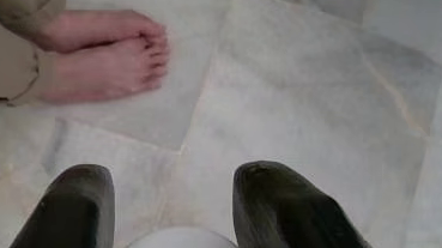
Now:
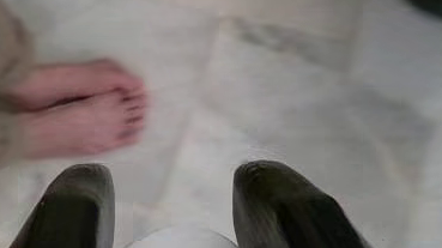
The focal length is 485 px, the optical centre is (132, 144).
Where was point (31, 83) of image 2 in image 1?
[60, 25]
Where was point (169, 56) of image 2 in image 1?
[190, 8]
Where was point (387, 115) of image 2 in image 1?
[400, 61]
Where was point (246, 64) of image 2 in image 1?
[264, 14]
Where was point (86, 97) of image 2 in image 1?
[112, 42]
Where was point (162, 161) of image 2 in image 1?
[183, 104]
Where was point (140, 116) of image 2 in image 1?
[163, 62]
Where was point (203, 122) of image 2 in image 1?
[223, 68]
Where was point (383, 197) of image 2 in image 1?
[397, 136]
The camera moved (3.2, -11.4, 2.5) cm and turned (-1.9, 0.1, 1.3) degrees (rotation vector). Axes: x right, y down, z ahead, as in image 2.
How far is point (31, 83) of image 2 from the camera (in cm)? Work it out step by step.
Match in image 1: (60, 25)
Lens distortion: small
Without the rotation = (60, 25) rotated by (1.9, -0.1, -1.3) degrees = (56, 9)
Parallax in y = 9 - 83 = -74 px
Pixels from centre = 9 - 144 = -135 px
Depth = (focal length · move down - pixels from centre · move ahead) / parallax = (485 · (-11.4) - (-135) · 2.5) / (-74) = (-5529 - (-337.5)) / (-74) = -5191.5 / (-74) = 70.2 cm
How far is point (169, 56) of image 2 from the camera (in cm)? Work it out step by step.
Match in image 1: (190, 8)
Lens distortion: small
Without the rotation = (190, 8) rotated by (1.9, -0.1, -1.3) degrees = (186, -11)
Parallax in y = -11 - 56 = -67 px
Pixels from centre = -11 - 144 = -155 px
Depth = (focal length · move down - pixels from centre · move ahead) / parallax = (485 · (-11.4) - (-155) · 2.5) / (-67) = (-5529 - (-387.5)) / (-67) = -5141.5 / (-67) = 76.7 cm
